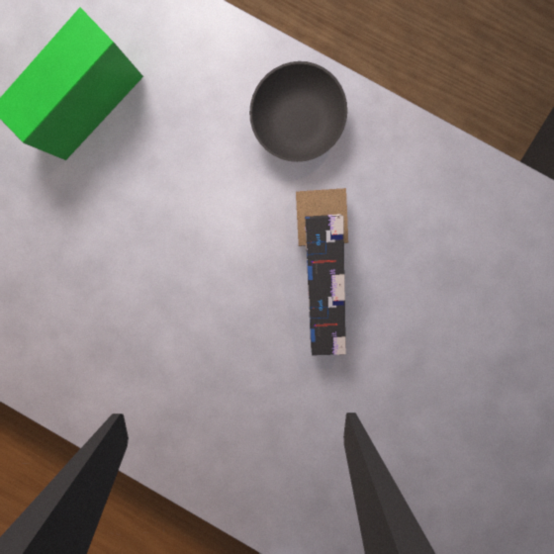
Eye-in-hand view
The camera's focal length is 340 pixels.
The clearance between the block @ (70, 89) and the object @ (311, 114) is 0.145 meters.
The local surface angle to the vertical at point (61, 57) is 90 deg.
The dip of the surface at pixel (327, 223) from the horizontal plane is 9 deg.
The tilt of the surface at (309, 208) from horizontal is 0 deg.
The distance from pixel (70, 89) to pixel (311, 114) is 0.266 meters.
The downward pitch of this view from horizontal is 85 deg.
